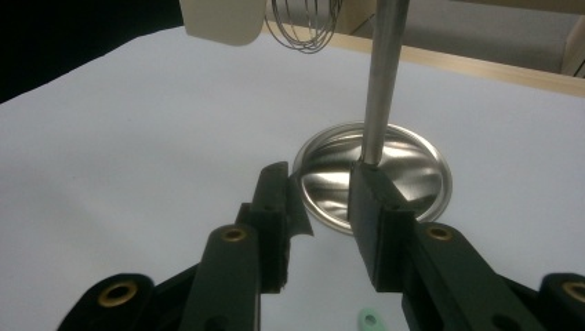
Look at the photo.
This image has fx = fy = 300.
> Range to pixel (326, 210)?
26.3 centimetres
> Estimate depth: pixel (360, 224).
8.9 centimetres
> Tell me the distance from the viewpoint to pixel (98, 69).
48.9 centimetres
